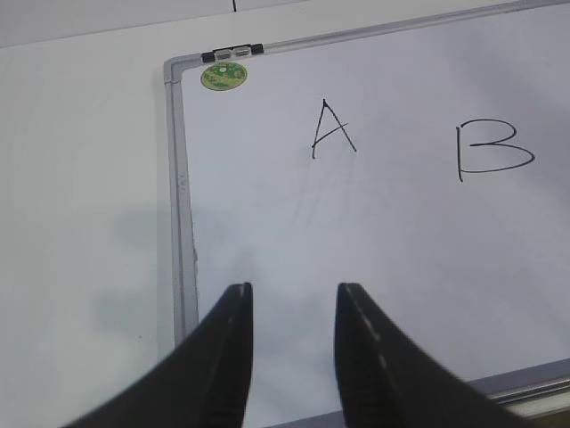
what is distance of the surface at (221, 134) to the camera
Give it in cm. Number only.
45
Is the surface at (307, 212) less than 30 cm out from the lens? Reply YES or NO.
NO.
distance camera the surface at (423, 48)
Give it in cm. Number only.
52
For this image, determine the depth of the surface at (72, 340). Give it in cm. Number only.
32
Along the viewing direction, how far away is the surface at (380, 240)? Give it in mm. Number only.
356
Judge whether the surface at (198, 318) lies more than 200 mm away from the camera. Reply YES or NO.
YES.
